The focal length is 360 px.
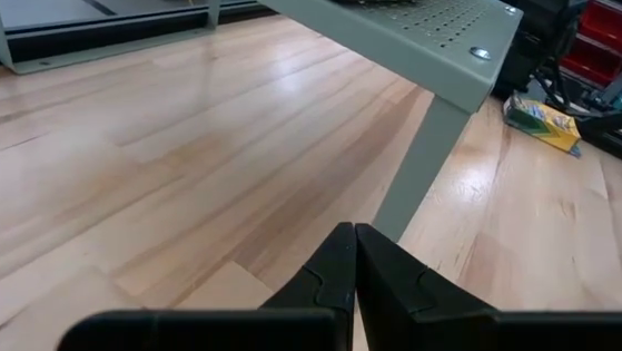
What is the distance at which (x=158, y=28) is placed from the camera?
0.40 meters

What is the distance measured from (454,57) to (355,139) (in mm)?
233

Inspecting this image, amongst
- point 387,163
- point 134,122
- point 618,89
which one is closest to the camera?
point 134,122

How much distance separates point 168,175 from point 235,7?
0.35 metres

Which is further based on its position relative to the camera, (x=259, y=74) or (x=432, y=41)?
(x=259, y=74)

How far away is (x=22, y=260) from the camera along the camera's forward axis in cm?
18.4

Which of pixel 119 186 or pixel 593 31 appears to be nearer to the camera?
pixel 119 186

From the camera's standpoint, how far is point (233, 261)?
217 millimetres

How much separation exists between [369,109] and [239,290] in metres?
0.28

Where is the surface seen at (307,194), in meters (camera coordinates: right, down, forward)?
(-0.002, 0.015, 0.280)

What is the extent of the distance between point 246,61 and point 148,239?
27.3 centimetres

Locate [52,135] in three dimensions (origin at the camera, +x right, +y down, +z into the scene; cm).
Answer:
(-17.8, -2.8, 25.3)

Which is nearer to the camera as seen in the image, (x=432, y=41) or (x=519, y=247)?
(x=432, y=41)

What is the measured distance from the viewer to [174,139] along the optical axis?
285mm

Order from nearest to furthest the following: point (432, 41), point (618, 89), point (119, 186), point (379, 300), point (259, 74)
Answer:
point (379, 300)
point (432, 41)
point (119, 186)
point (259, 74)
point (618, 89)

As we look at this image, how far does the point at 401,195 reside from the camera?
0.513 ft

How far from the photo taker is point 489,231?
0.31 meters

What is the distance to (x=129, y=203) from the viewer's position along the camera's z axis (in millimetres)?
228

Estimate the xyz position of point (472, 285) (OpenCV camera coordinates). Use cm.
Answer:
(11.7, 8.0, 25.5)

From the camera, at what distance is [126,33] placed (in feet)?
1.22

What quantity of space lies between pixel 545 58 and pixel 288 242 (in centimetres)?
52.5

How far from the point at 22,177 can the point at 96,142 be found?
0.168ft

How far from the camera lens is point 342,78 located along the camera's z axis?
463 millimetres
